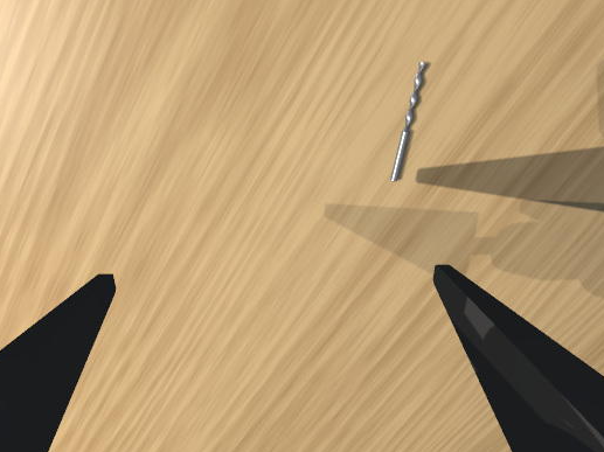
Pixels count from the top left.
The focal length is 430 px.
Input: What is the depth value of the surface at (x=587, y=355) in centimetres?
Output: Depth: 27.3 centimeters.
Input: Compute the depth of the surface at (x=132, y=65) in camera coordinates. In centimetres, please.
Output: That's 18.7 centimeters.
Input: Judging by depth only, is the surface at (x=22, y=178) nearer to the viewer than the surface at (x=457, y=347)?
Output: yes
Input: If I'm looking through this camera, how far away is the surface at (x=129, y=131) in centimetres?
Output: Somewhere near 19.9 centimeters.
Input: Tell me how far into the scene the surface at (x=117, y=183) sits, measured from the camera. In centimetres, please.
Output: About 20.9 centimeters.
